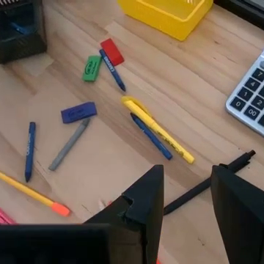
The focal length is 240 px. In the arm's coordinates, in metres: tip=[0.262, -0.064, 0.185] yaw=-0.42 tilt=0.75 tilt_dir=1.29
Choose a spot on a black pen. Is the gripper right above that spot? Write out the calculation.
Black pen: pixel (194, 191)
Spot straight below the gripper: (196, 209)
Error right in the image: about -0.002 m
Error up in the image: about 0.020 m
Image right, in the arm's axes = (cos(yaw), sin(yaw)) = (cos(-0.42), sin(-0.42)) = (0.913, -0.408)
Image up, in the arm's axes = (-sin(yaw), cos(yaw)) = (0.408, 0.913)
Move = error right * image right + error up * image up = -0.002 * (0.913, -0.408) + 0.020 * (0.408, 0.913) = (0.006, 0.019) m
Goal = tip + move = (0.262, -0.064) + (0.006, 0.019) = (0.268, -0.045) m
Length of the move = sqrt(0.006^2 + 0.019^2) = 0.01992 m
Lined up (within 0.02 m)? 0.01992 < 0.02, so yes
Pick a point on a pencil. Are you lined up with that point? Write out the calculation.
Pencil: pixel (16, 186)
Spot straight below the gripper: (196, 209)
Error right in the image: about -0.238 m
Error up in the image: about 0.028 m
Image right, in the arm's axes = (cos(yaw), sin(yaw)) = (cos(-0.42), sin(-0.42)) = (0.913, -0.408)
Image up, in the arm's axes = (-sin(yaw), cos(yaw)) = (0.408, 0.913)
Move = error right * image right + error up * image up = -0.238 * (0.913, -0.408) + 0.028 * (0.408, 0.913) = (-0.206, 0.123) m
Goal = tip + move = (0.262, -0.064) + (-0.206, 0.123) = (0.056, 0.059) m
Length of the move = sqrt((-0.206)^2 + 0.123^2) = 0.240 m
Lined up (within 0.02 m)? 0.240 >= 0.02, so no
